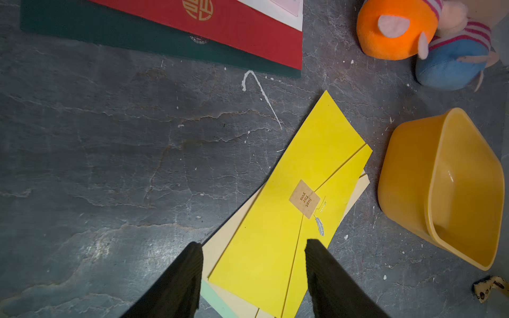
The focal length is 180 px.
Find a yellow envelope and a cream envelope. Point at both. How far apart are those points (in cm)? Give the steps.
Yellow envelope: at (260, 266), depth ≈ 18.2 cm
Cream envelope: at (232, 307), depth ≈ 17.0 cm
Difference across the image ≈ 4.0 cm
Depth difference = 18.2 - 17.0 = 1.2 cm
Total distance = sqrt(difference across the image^2 + depth difference^2) = sqrt(4.0^2 + 1.2^2) = 4.2 cm
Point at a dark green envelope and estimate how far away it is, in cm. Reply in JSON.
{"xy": [80, 20], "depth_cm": 12.5}
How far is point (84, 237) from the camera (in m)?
0.126
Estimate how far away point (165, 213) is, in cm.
14.7
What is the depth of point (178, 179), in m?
0.151
